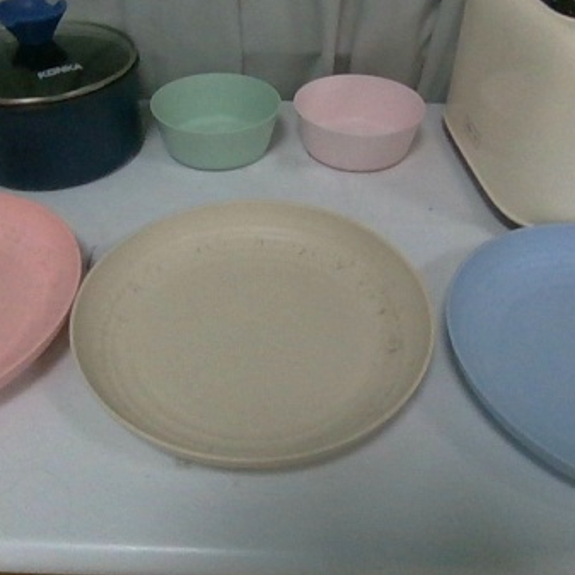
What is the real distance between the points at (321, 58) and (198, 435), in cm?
41.2
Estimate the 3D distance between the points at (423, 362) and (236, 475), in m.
0.125
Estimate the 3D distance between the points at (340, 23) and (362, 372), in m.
0.356
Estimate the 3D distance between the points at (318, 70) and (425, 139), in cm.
12.8
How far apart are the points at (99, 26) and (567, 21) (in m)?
0.408
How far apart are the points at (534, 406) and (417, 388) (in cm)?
7.9
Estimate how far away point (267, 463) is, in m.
0.357
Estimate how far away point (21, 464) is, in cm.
35.9
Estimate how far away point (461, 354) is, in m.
0.403
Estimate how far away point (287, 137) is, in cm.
63.9
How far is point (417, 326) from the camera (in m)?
0.416
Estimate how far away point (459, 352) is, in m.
0.403
